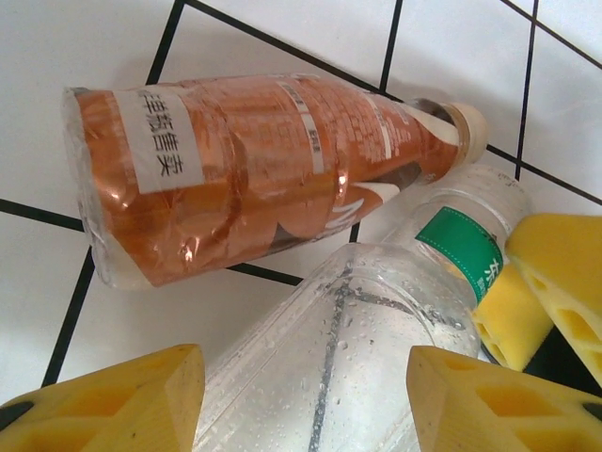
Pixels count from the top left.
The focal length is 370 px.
what is distance of the point at (269, 438) to the camera
A: 14.0 inches B: 9.1 inches C: 21.4 inches D: 6.0 inches
D
Who's closer to the camera, the point at (486, 288) or the point at (308, 190)?
A: the point at (486, 288) B: the point at (308, 190)
B
I'd like the distance from the camera to the point at (229, 39).
A: 18.3 inches B: 12.8 inches C: 6.2 inches D: 8.9 inches
C
Pick the nearer of the point at (271, 314) and the point at (186, 229).
A: the point at (186, 229) B: the point at (271, 314)
A
Judging from the image, how far is the point at (271, 314) from the point at (308, 190)?
A: 6.5 inches B: 4.2 inches C: 2.8 inches
C
